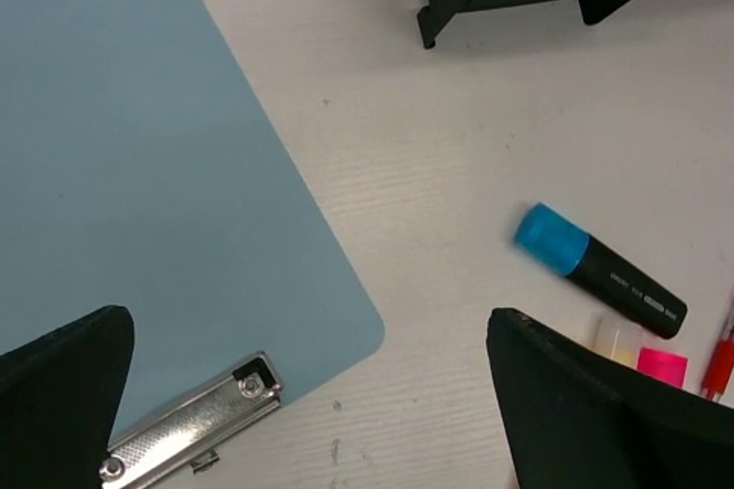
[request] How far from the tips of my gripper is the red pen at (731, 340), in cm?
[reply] About 29.6 centimetres.
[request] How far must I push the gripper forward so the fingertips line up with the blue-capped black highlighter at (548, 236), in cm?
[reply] About 11.8 centimetres.
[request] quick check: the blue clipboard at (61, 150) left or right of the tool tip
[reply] Left.
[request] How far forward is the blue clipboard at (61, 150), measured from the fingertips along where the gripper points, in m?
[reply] About 0.135 metres.
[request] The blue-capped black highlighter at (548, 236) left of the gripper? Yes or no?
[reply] No.
